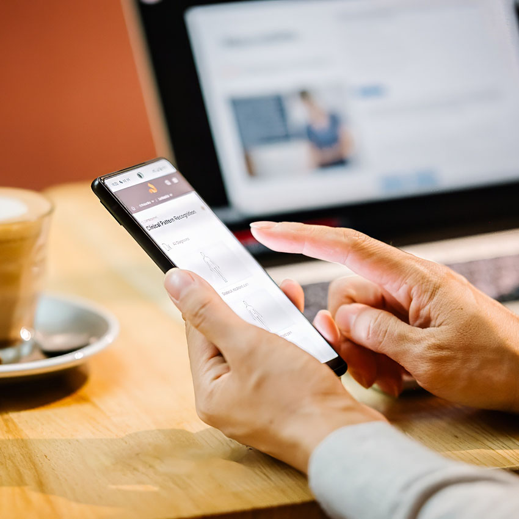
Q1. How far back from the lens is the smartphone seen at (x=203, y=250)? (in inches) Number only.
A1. 17.7

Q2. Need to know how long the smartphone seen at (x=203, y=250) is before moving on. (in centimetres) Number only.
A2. 14.3

